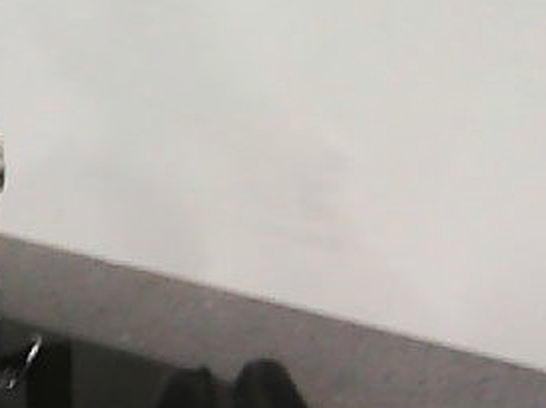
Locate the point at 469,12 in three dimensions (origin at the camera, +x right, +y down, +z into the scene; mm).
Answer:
(102, -99, 509)

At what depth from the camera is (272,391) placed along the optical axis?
0.317 feet

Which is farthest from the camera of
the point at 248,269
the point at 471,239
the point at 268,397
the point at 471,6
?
the point at 248,269

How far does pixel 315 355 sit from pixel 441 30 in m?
0.191

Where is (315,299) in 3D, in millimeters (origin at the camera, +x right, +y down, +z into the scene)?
(26, 58, 599)

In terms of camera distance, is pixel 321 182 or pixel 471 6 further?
pixel 321 182

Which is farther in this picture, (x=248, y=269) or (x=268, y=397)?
(x=248, y=269)

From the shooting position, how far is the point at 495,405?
20.08 inches

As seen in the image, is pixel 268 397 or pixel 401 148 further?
pixel 401 148

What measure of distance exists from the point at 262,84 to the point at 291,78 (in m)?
0.020

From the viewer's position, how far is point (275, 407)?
93 millimetres

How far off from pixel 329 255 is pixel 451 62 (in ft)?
0.454

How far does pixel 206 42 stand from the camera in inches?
22.72

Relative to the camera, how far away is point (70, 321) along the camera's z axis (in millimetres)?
584

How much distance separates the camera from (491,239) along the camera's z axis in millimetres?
539

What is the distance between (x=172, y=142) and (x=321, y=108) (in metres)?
0.105

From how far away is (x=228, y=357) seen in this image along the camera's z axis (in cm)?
54.7

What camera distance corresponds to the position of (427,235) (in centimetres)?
55.4

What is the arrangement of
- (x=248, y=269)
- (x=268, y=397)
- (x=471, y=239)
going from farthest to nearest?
(x=248, y=269) → (x=471, y=239) → (x=268, y=397)

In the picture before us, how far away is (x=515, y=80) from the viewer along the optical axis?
0.508m

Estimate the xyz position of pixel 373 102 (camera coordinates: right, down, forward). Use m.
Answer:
(0.056, -0.057, 0.544)

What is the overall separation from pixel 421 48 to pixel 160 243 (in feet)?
0.718

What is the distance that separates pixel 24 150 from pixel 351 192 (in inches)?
9.27
